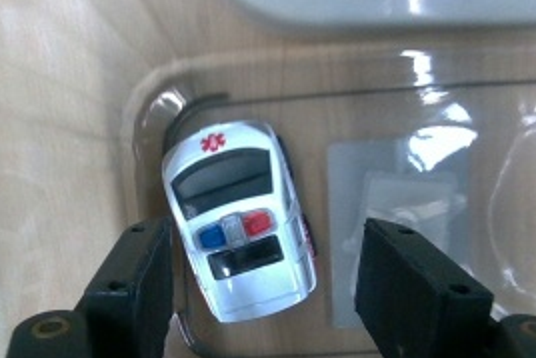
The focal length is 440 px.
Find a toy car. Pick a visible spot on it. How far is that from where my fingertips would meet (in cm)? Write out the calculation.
Where the fingertips would meet: pixel (257, 256), depth ≈ 11.2 cm
Toy car: pixel (241, 221), depth ≈ 13.4 cm
Ahead = object depth - fingertip depth = 13.4 - 11.2 = 2.2 cm
Right of the fingertips ≈ -0.3 cm
Down from the fingertips ≈ -1.0 cm
Distance = √(ahead² + right² + down²) = √(2.2² + (-0.3)² + (-1.0)²) = 2.4 cm
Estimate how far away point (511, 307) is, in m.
0.168
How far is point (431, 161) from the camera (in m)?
0.157
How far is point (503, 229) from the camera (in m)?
0.162
